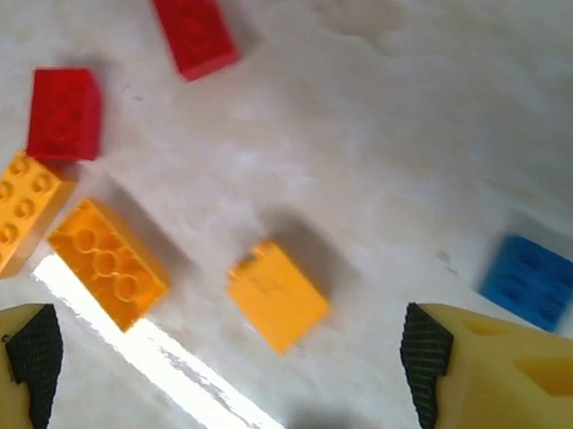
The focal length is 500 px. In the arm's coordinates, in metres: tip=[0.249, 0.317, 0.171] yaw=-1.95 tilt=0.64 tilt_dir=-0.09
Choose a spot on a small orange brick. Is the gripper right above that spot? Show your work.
Small orange brick: pixel (277, 294)
Spot straight below the gripper: (289, 266)
Offset right in the picture ≈ -0.006 m
Offset up in the picture ≈ -0.012 m
Picture right, in the arm's axes = (cos(yaw), sin(yaw)) = (cos(-1.95), sin(-1.95)) = (-0.370, -0.929)
Picture up, in the arm's axes = (-sin(yaw), cos(yaw)) = (0.929, -0.370)
Move = offset right × picture right + offset up × picture up = -0.006 × (-0.370, -0.929) + (-0.012) × (0.929, -0.370) = (-0.009, 0.010) m
Goal = tip + move = (0.249, 0.317) + (-0.009, 0.010) = (0.240, 0.327) m
Distance to move = √((-0.009)² + 0.010²) = 0.013 m
Lined up (within 0.02 m)? 0.013 < 0.02, so yes
